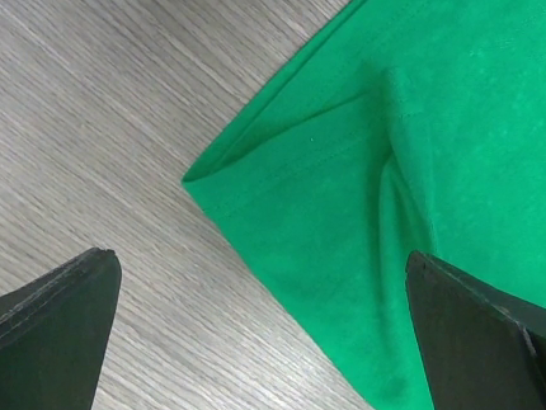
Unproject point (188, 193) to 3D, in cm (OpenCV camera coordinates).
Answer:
(-3.7, -0.5, 21.7)

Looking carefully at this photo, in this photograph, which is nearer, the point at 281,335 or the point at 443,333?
the point at 443,333

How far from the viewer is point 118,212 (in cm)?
21.2

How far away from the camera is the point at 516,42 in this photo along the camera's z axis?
23.3cm

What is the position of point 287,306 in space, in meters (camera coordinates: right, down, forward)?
(0.007, 0.047, 0.229)

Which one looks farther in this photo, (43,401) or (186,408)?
(186,408)

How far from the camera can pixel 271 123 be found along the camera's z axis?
0.217m

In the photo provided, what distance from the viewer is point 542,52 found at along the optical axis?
23.6 cm

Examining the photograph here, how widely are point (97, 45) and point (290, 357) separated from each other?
16.1 cm

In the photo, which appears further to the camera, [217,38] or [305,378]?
[305,378]

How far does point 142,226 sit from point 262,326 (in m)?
0.071

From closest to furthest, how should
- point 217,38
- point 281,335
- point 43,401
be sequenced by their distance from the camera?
1. point 43,401
2. point 217,38
3. point 281,335

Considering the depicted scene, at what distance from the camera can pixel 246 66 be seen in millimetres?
215

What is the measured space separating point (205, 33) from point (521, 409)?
180mm

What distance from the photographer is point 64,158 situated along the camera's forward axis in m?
0.205

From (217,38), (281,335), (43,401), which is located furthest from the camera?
(281,335)

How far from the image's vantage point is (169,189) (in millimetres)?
215

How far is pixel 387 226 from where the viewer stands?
231mm

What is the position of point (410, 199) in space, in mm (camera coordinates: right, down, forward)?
(64, -2, 232)

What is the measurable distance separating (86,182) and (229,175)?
6.0 cm

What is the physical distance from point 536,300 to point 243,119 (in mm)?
173

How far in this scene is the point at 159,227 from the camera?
21.6cm

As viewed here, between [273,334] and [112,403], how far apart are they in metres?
0.078
